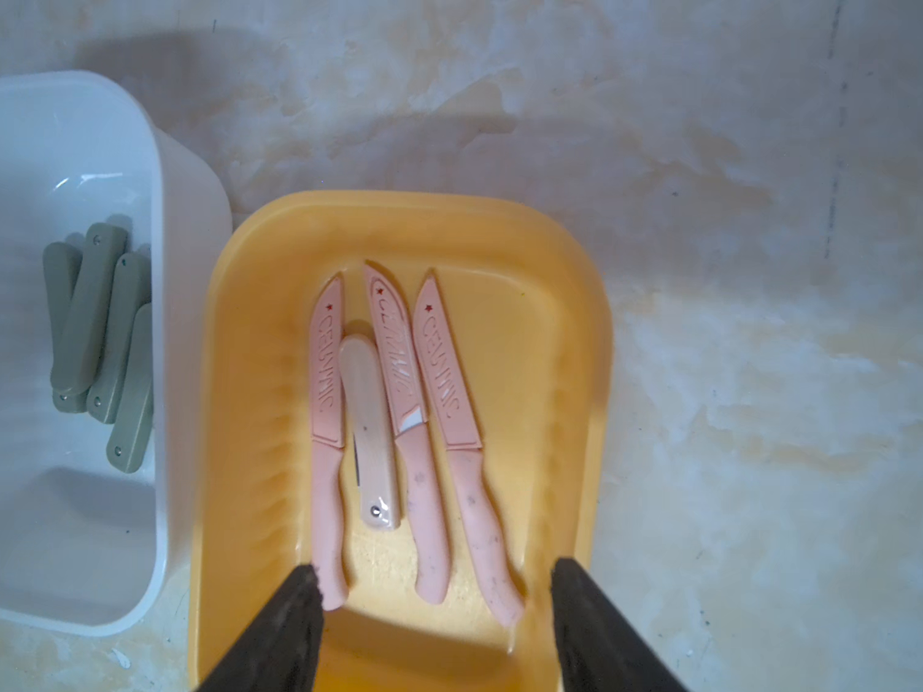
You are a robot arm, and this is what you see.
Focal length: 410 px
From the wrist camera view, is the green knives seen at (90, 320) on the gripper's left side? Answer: yes
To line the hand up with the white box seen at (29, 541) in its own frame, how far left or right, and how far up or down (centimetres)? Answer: 23.9 cm left, 11.0 cm down
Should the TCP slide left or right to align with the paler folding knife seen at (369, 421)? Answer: left
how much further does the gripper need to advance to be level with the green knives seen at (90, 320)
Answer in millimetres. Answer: 165 mm
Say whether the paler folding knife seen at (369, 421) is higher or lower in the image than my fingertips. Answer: higher
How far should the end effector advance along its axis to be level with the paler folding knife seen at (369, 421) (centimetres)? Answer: 12.9 cm
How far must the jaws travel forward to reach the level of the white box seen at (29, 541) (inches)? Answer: 4.4 in
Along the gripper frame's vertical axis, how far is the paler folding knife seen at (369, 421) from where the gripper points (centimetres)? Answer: 4.2 cm down
